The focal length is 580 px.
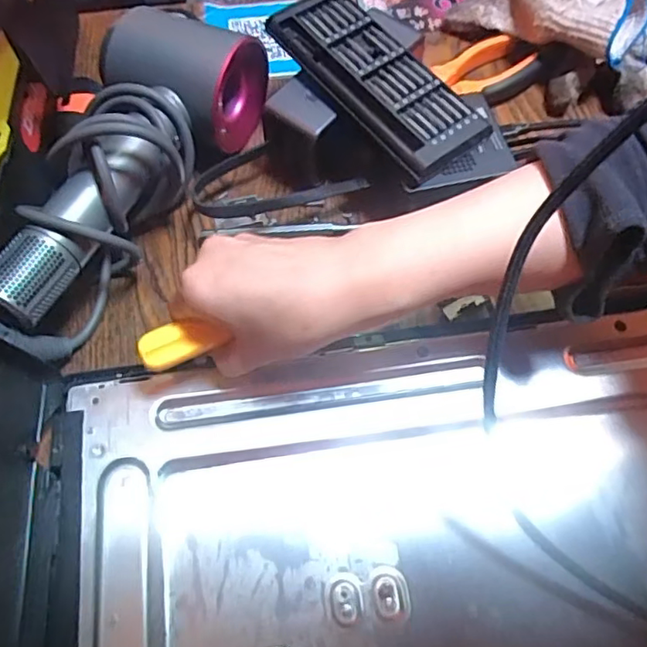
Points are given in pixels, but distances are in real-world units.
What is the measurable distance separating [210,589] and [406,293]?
174 millimetres

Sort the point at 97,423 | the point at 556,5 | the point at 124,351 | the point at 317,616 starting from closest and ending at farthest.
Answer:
the point at 317,616 → the point at 97,423 → the point at 124,351 → the point at 556,5

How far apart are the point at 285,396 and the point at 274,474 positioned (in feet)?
0.141

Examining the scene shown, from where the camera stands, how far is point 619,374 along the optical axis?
33.6 centimetres

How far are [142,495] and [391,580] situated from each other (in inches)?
5.33

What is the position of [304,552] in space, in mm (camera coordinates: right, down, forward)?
(-10, 116, 296)

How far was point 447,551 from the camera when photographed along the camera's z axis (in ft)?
0.981

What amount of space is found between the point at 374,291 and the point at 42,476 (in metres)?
0.203

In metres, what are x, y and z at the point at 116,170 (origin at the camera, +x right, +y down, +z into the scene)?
(-0.125, -0.093, 0.344)

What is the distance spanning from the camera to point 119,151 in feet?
1.137

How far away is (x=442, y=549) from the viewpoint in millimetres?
299

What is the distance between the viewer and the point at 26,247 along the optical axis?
312mm

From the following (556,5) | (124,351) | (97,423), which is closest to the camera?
(97,423)

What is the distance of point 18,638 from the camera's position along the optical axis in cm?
28.0

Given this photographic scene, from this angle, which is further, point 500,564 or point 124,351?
point 124,351

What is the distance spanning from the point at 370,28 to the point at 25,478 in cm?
34.8

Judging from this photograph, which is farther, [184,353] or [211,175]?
[211,175]

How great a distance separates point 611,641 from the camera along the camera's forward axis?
28.3cm

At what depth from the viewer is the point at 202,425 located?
12.66 inches

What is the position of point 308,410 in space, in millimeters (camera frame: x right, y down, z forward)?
(-9, 49, 325)

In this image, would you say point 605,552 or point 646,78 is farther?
point 646,78

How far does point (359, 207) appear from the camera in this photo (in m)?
0.401

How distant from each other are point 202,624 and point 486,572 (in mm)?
143
